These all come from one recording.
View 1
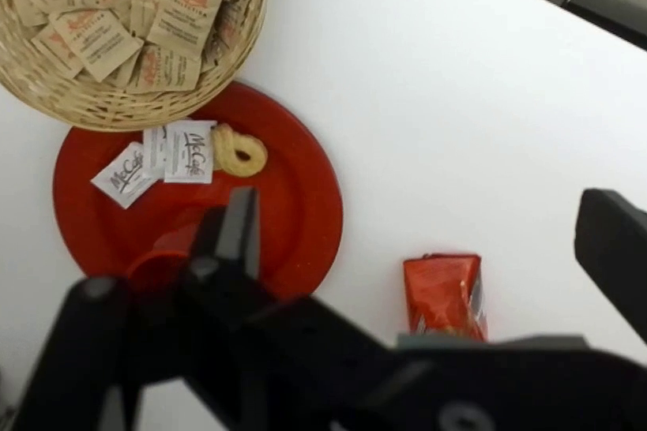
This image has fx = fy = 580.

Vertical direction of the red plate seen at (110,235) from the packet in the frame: down
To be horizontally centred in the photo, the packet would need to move right.
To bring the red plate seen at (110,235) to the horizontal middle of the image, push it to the right.
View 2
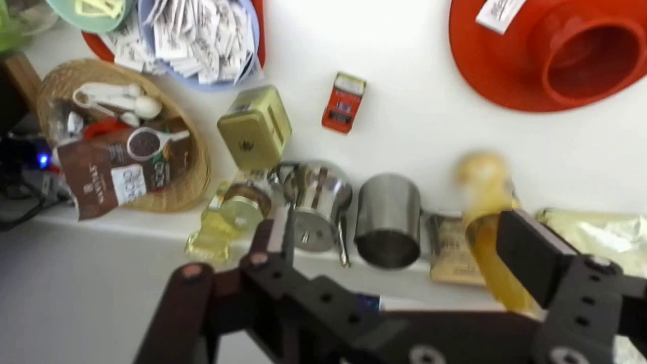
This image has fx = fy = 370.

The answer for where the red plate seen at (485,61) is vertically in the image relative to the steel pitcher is up.
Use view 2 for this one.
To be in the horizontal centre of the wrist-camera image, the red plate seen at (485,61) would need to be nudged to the left.
